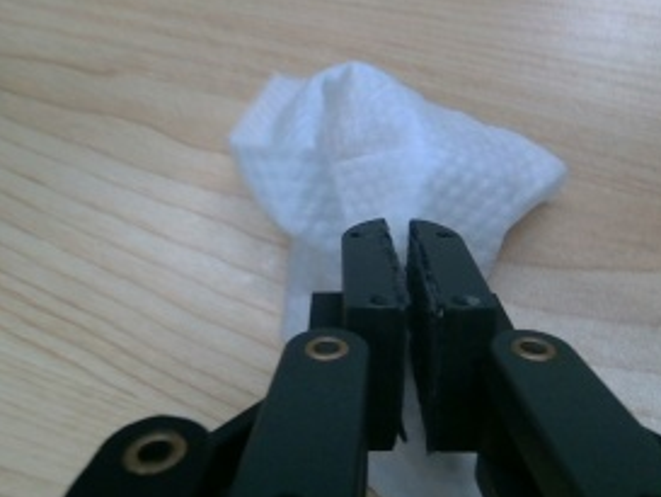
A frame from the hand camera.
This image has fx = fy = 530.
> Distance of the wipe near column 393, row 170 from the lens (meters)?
Measured from the camera, the wipe near column 393, row 170 is 0.105 meters away.
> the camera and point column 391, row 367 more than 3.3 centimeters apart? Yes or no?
yes
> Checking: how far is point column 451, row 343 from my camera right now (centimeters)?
Measured from the camera, point column 451, row 343 is 7.5 centimeters away.
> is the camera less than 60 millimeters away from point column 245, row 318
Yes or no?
no
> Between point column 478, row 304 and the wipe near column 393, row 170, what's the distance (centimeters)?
In the real scene, point column 478, row 304 and the wipe near column 393, row 170 are separated by 4.0 centimeters, point to point.
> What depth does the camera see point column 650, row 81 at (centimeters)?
Point column 650, row 81 is at a depth of 14.0 centimeters.
